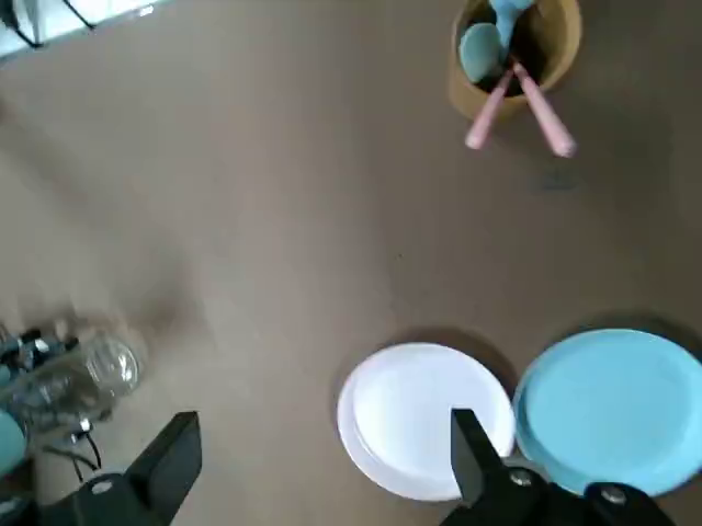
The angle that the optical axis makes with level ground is 73 degrees.
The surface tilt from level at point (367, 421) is 1 degree.
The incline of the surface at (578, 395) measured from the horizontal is 2 degrees.
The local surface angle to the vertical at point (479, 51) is 35 degrees.
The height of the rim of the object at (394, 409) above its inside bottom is 1.2 centimeters.
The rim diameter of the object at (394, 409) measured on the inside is 17.6 centimeters.
